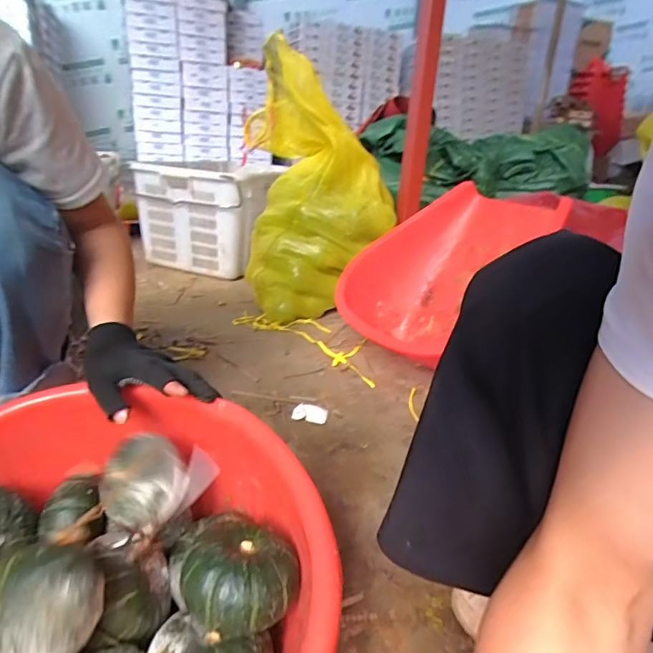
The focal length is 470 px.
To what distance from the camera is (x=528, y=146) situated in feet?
6.777

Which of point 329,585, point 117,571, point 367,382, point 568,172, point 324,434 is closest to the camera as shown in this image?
point 329,585

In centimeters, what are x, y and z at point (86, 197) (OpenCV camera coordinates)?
(-29.8, -16.0, 57.7)

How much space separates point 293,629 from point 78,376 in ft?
1.454

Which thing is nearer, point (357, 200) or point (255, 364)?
point (255, 364)

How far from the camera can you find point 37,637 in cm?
33.8

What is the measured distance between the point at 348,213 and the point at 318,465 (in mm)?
679

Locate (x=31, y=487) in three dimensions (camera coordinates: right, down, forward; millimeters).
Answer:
(-334, 182, 526)

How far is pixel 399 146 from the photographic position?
1.763 meters

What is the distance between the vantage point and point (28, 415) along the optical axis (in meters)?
0.508

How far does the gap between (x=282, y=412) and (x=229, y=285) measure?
720 millimetres

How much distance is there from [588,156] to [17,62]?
2.263m

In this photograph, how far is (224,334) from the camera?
1.127 m

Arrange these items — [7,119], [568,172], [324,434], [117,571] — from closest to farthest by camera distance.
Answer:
[117,571], [7,119], [324,434], [568,172]

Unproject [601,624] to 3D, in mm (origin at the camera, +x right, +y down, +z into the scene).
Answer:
(134, 146, 227)

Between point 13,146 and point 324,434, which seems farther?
point 324,434

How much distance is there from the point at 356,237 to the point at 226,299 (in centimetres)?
42.5

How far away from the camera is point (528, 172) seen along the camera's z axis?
2.015m

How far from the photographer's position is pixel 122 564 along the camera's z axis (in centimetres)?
42.4

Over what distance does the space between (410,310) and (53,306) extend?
2.505 ft

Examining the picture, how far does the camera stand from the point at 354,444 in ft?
2.530

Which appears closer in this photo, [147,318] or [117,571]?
[117,571]

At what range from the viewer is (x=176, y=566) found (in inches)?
18.56
